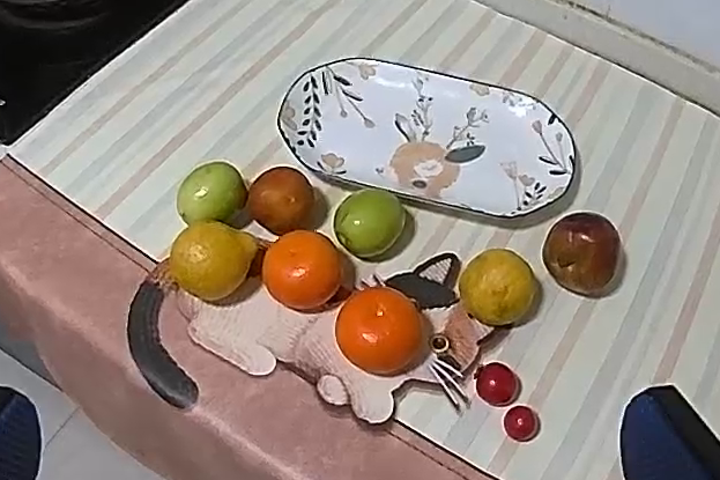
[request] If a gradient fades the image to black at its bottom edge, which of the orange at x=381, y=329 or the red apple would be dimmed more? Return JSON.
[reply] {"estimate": "the orange"}
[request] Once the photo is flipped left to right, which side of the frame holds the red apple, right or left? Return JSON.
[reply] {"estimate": "left"}
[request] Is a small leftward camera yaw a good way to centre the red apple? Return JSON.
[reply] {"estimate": "no"}
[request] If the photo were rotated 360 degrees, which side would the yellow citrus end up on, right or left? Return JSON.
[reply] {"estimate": "right"}
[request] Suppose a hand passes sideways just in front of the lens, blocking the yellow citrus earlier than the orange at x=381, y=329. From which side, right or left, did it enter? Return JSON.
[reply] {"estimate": "right"}
